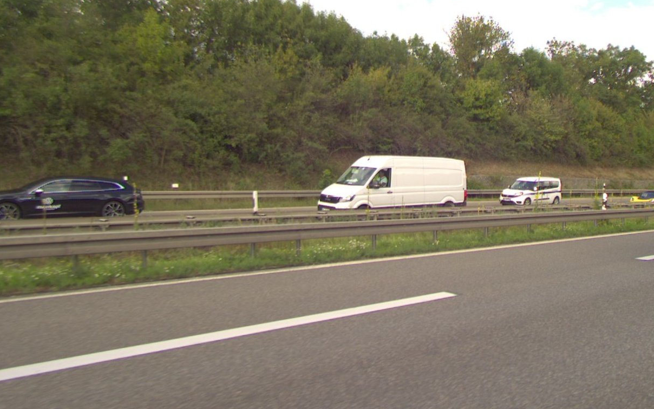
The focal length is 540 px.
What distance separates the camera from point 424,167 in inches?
828

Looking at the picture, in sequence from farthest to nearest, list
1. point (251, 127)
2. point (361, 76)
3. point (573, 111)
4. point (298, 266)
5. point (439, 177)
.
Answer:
point (573, 111), point (361, 76), point (251, 127), point (439, 177), point (298, 266)

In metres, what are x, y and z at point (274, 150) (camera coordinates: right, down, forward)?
(-2.81, -2.88, 29.96)

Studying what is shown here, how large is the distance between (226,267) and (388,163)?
11.3 meters

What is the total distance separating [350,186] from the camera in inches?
782

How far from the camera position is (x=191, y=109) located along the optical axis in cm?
2808

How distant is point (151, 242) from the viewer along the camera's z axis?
9.17 meters

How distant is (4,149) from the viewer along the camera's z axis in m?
23.9

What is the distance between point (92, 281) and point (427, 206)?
12.1m

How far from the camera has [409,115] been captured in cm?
3712

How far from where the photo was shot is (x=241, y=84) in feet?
95.5

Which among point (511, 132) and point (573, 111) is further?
point (573, 111)

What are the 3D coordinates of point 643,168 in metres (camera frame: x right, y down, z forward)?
(36.59, -3.92, 58.39)

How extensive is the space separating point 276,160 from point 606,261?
73.6ft

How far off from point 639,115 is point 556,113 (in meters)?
23.0

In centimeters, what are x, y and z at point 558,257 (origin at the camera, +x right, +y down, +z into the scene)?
(476, 105, 1061)

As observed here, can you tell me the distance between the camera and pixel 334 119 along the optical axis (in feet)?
112

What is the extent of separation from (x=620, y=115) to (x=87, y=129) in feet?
185

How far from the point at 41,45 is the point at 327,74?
51.7 feet

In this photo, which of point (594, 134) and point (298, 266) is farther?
point (594, 134)

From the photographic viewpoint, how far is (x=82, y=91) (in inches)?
1002

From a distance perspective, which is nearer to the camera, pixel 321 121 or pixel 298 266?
pixel 298 266

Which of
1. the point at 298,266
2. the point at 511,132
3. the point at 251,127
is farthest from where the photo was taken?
the point at 511,132
